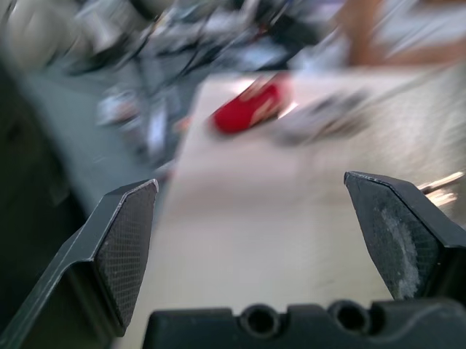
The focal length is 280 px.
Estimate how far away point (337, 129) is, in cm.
46.2
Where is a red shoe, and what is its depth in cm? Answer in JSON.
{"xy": [261, 102], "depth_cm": 48.9}
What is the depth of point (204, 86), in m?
0.632
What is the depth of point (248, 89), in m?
0.500
